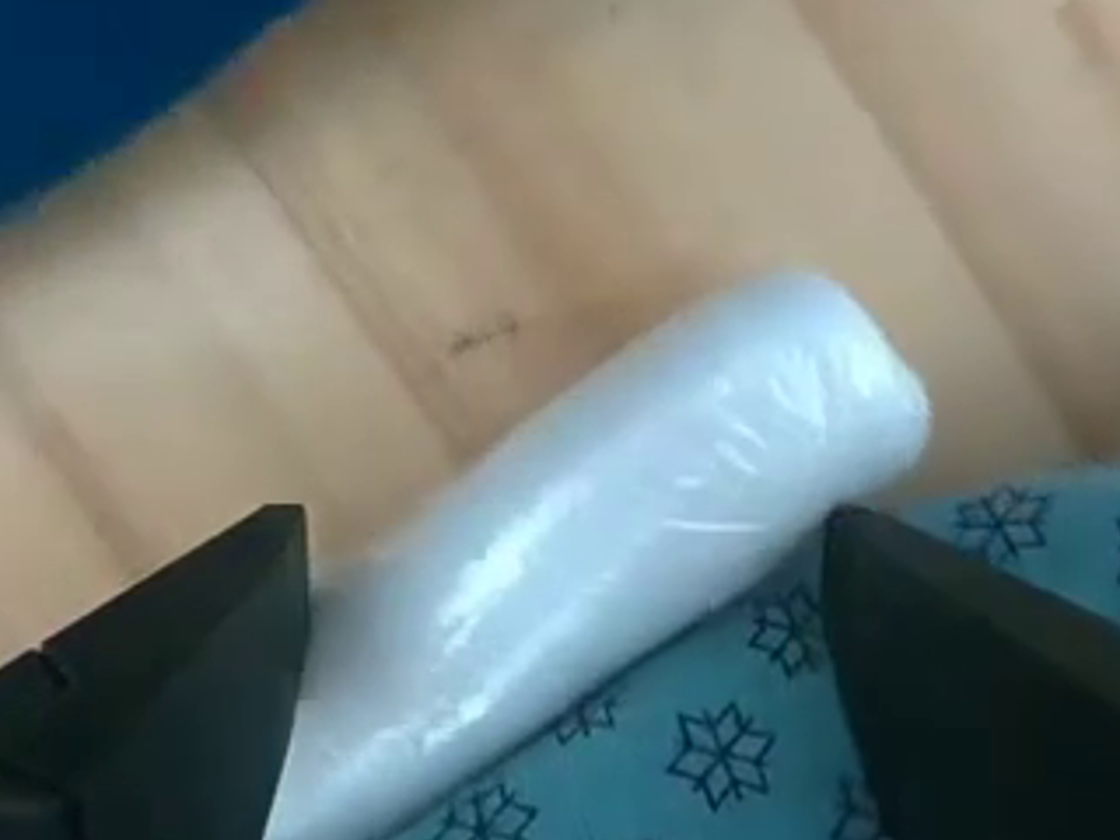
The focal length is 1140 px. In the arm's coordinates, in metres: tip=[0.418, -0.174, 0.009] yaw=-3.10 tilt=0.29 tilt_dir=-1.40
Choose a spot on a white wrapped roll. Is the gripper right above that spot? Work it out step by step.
White wrapped roll: at (670, 481)
Going straight down, the gripper lands at: (587, 546)
Gap right in the image ≈ 0.007 m
Gap up in the image ≈ 0.008 m
Image right, in the arm's axes = (cos(yaw), sin(yaw)) = (cos(-3.10), sin(-3.10)) = (-0.999, -0.042)
Image up, in the arm's axes = (-sin(yaw), cos(yaw)) = (0.042, -0.999)
Move = gap right × image right + gap up × image up = 0.007 × (-0.999, -0.042) + 0.008 × (0.042, -0.999) = (-0.007, -0.008) m
Goal = tip + move = (0.418, -0.174) + (-0.007, -0.008) = (0.411, -0.182) m
Length of the move = √((-0.007)² + (-0.008)²) = 0.011 m
Lined up (within 0.02 m)? 0.011 < 0.02, so yes
